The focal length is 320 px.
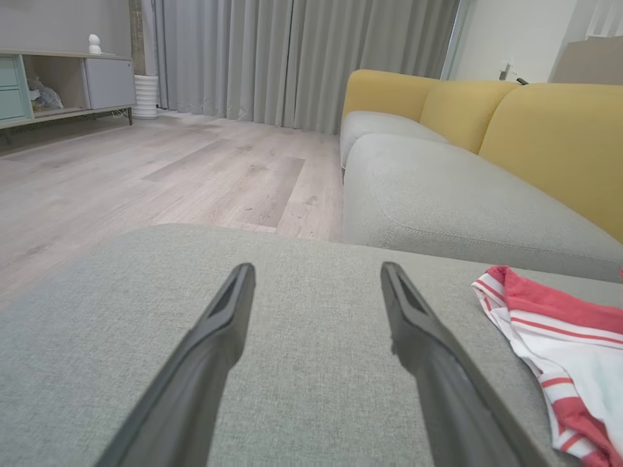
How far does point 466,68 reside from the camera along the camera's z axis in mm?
2580

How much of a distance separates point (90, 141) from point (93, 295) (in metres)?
2.22

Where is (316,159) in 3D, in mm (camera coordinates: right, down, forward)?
(36, -546, 2361)

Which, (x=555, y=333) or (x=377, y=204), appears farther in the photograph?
(x=377, y=204)

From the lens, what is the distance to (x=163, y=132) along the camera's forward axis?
2.51 meters

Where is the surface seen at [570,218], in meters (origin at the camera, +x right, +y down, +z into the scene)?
(0.582, -0.035, 0.692)

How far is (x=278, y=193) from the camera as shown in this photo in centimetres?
159.2

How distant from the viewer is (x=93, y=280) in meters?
0.29

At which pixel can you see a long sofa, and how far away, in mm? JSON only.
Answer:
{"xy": [451, 195], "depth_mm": 686}

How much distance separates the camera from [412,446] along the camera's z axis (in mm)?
168

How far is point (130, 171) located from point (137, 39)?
70.79 inches

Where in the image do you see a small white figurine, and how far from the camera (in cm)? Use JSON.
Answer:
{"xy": [93, 43], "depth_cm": 227.3}

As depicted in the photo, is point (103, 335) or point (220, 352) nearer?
point (220, 352)

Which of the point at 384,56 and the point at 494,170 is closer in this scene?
the point at 494,170

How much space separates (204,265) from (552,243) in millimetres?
620

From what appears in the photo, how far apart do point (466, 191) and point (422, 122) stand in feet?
6.45

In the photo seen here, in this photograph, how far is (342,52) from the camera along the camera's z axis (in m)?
3.22

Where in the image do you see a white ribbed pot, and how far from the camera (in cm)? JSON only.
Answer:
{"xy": [145, 98], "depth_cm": 277.8}

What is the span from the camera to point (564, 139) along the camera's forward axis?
0.95 meters

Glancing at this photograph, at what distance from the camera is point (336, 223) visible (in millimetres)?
1358
